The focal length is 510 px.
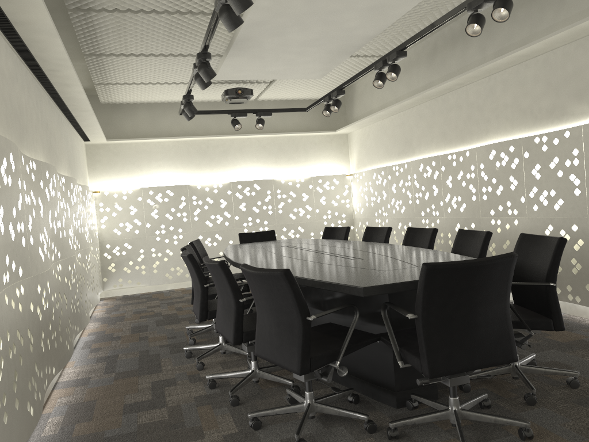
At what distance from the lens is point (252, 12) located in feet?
9.78

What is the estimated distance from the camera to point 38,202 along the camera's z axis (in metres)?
2.97

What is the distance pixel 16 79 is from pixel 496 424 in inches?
121

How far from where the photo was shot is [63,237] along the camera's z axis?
12.3 ft

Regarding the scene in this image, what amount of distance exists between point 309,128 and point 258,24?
4.39 m

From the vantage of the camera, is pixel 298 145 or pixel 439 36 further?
pixel 298 145

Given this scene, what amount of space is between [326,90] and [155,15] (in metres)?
3.32

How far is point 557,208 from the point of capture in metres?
3.96

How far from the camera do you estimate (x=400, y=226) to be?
6207 millimetres

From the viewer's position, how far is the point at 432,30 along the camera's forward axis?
3318 millimetres

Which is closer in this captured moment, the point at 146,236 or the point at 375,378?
the point at 375,378

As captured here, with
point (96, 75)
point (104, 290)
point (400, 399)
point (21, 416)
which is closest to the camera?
point (21, 416)

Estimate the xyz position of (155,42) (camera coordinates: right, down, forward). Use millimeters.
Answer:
(-1187, -1527, 4360)

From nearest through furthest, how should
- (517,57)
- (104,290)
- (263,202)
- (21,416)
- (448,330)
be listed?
(448,330) → (21,416) → (517,57) → (104,290) → (263,202)

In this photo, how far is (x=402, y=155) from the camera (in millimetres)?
6176

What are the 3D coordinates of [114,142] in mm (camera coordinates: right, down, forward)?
(-2353, -1024, 6655)

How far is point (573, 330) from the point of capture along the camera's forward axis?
11.5ft

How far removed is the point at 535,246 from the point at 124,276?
5.36 metres

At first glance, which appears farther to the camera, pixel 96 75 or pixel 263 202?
pixel 263 202

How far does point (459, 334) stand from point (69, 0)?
3.22m

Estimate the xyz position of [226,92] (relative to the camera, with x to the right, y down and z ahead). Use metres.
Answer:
(-0.76, -1.44, 5.72)

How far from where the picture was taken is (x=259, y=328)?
240cm

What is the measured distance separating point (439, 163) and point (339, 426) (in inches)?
143
